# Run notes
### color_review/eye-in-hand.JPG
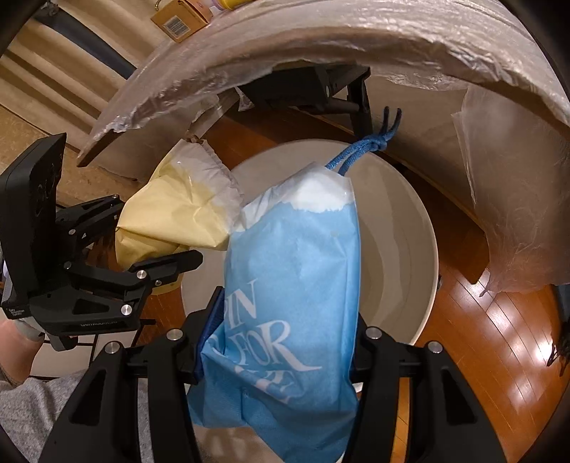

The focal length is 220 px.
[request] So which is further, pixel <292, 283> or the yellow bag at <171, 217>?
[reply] yellow bag at <171, 217>
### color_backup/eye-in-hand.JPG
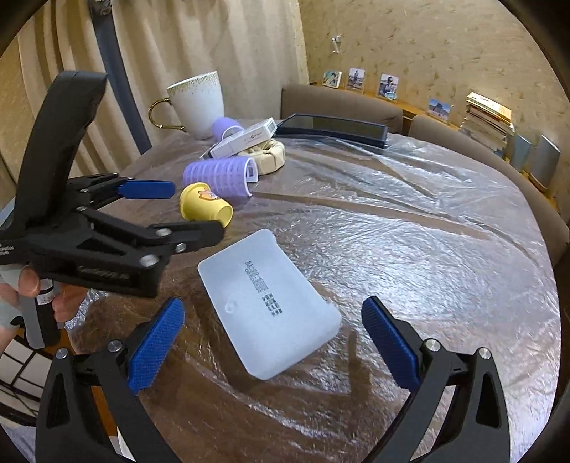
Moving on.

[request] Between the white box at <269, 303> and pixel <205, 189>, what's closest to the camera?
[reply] white box at <269, 303>
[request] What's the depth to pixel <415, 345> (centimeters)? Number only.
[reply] 6.6
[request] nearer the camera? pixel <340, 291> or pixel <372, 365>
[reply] pixel <372, 365>
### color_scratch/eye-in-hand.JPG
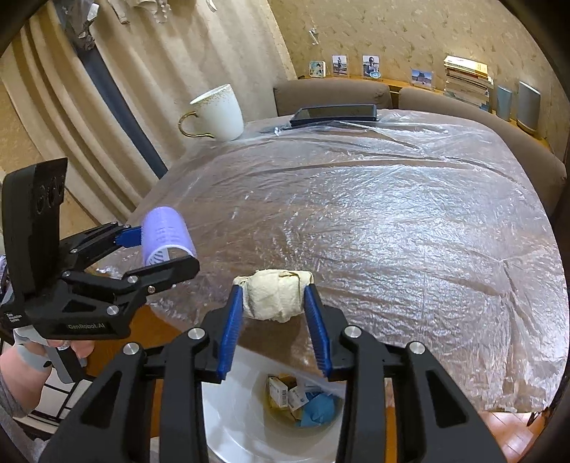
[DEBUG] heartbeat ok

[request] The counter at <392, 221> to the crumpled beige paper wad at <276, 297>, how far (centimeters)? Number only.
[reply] 14.0
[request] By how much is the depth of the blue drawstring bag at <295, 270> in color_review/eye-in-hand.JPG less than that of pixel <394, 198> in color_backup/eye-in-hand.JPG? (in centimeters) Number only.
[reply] 9.9
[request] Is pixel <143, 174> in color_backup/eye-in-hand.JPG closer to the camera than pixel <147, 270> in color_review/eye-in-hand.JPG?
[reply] No.
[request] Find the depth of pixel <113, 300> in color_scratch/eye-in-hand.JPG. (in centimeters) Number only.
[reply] 9.9
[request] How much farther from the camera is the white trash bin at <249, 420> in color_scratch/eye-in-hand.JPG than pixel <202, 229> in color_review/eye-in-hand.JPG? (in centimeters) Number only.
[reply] 20.2
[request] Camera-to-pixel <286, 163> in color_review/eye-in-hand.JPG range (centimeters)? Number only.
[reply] 25.9
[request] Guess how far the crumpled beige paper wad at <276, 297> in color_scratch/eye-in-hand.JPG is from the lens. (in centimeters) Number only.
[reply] 11.3
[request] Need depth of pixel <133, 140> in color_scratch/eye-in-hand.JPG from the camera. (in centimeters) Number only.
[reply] 103.5
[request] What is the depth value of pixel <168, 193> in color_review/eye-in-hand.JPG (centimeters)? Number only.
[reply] 12.3
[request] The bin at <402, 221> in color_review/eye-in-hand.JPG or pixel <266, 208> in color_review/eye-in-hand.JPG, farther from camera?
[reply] bin at <402, 221> in color_review/eye-in-hand.JPG
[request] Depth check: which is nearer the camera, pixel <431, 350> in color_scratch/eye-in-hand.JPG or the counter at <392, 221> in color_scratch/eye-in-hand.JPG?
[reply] pixel <431, 350> in color_scratch/eye-in-hand.JPG
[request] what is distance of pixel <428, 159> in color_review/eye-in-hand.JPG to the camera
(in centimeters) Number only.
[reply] 47.9
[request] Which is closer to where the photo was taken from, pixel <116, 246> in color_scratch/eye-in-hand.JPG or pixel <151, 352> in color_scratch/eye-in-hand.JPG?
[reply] pixel <151, 352> in color_scratch/eye-in-hand.JPG
